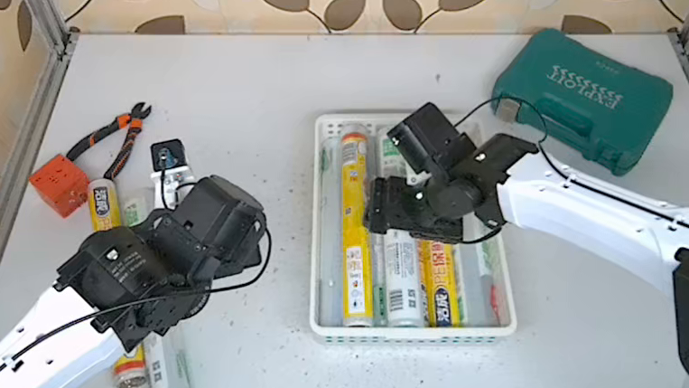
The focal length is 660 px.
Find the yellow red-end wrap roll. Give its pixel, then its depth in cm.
(130, 371), 82.5 cm
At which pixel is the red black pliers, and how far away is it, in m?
(133, 121), 1.091 m
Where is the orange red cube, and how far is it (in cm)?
(59, 183), 96.9 cm
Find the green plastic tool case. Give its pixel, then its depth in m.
(556, 80), 1.096 m
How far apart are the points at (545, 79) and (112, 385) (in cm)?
78.7
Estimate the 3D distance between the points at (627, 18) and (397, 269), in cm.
70.5
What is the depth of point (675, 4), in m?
1.217
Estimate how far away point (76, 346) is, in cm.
46.4
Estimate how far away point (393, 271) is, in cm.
85.2
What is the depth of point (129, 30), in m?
1.268
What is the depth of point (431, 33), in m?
1.255
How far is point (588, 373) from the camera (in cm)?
84.9
